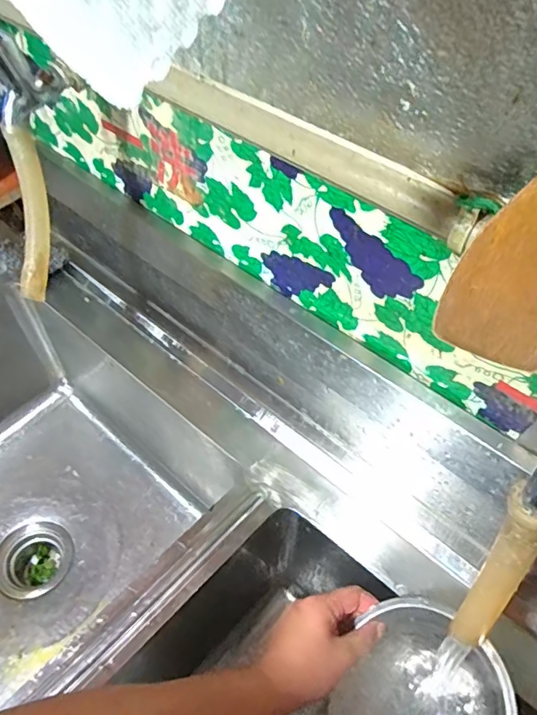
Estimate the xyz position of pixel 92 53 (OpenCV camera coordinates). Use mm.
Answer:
(-48, -83, 156)

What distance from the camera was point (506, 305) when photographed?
1.065 ft

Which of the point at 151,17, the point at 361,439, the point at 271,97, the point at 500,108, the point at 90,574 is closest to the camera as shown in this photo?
the point at 151,17

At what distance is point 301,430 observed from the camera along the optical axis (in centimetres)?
59.1

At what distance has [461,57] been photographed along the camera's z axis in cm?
31.1

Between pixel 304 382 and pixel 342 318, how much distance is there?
8.1cm

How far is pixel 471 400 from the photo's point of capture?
1.485 ft

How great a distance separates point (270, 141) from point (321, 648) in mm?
382

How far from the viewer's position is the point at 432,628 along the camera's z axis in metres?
0.44

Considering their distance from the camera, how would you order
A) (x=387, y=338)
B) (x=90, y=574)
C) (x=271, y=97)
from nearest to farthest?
(x=271, y=97) → (x=387, y=338) → (x=90, y=574)

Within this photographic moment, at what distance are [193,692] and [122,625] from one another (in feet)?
0.45

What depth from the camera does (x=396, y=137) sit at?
36.9 cm

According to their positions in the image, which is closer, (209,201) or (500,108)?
(500,108)

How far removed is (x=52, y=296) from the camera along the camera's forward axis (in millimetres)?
813

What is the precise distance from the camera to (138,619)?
0.46 metres

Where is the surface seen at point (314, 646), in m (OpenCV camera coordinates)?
(0.036, 0.224, 0.386)

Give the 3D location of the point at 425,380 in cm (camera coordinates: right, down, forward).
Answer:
(14.3, 2.2, 48.1)

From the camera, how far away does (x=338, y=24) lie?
35.3cm

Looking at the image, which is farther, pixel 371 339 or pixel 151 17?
pixel 371 339

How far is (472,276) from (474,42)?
0.12 meters

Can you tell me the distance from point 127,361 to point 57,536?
0.32m

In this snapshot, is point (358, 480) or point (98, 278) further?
point (98, 278)

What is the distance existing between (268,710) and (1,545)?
54.0 centimetres
